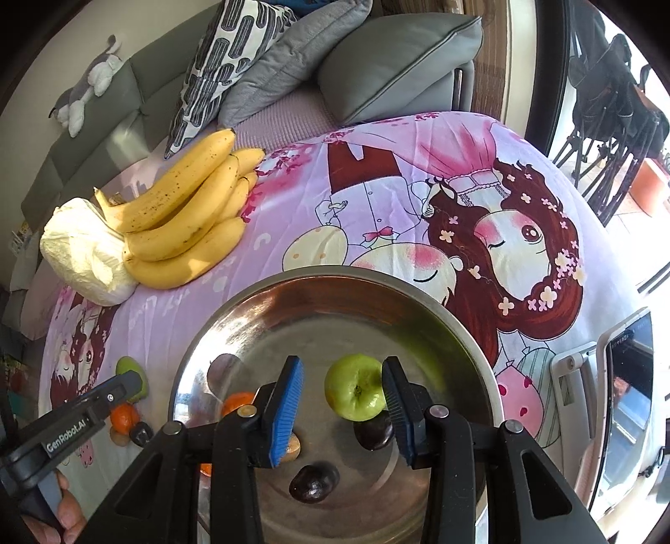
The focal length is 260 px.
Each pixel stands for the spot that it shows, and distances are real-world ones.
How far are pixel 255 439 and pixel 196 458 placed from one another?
2.2cm

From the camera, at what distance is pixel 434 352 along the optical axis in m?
0.156

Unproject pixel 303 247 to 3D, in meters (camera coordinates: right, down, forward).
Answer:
(-0.033, -0.043, 0.228)

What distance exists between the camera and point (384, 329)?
0.179 meters

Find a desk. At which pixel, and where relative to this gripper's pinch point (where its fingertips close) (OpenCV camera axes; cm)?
(293, 201), offset (-5.3, -14.0, 13.9)

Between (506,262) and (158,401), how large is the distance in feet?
1.135

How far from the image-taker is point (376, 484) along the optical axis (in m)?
0.136

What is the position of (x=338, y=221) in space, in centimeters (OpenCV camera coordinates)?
(-0.2, -7.0, 23.7)

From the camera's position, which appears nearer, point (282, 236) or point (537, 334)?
point (537, 334)

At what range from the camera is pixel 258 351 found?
0.197 meters

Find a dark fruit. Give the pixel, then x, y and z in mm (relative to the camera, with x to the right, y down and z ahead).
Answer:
(140,433), at (-196, 136, 168)

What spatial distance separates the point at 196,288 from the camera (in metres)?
0.245

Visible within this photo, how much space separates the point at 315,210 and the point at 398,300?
0.141 meters

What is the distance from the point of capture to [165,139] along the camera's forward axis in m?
0.642

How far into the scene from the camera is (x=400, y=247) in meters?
0.204

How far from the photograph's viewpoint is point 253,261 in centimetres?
23.7

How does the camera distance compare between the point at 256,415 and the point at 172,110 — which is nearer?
the point at 256,415

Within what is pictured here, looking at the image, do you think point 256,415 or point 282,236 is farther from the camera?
point 282,236

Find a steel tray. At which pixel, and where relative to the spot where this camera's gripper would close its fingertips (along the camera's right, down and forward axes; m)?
(318, 289), offset (-0.017, -0.041, 0.055)

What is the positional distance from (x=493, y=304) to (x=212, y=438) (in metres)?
0.188
